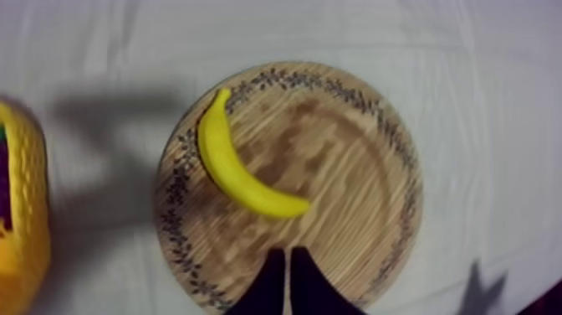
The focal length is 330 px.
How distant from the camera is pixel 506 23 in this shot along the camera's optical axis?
413 mm

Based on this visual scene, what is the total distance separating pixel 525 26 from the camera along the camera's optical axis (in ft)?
1.392

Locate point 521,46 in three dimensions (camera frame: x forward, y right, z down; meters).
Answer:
(0.420, 0.417, -0.197)

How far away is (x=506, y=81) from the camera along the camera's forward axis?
1.343 feet

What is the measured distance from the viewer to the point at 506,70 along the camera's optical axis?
0.410m

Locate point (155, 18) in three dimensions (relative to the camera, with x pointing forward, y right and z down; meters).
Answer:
(0.288, -0.127, -0.144)

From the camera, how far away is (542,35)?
434 millimetres

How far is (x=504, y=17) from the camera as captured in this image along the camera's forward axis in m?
0.412

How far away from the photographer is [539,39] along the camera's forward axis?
432mm

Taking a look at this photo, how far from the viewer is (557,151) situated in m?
0.442

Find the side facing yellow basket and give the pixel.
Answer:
[22,227]
